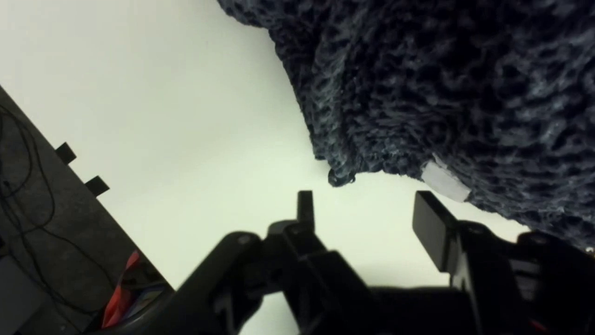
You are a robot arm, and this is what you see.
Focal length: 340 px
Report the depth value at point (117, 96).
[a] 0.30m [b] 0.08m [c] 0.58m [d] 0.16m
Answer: a
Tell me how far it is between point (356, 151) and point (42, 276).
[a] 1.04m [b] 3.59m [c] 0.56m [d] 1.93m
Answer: d
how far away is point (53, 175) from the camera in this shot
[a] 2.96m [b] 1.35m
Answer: b
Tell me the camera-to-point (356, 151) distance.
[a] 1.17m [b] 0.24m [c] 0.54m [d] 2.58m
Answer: b
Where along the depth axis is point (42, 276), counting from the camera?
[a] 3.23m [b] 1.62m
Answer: b
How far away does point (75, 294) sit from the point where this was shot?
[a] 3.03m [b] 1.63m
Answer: b
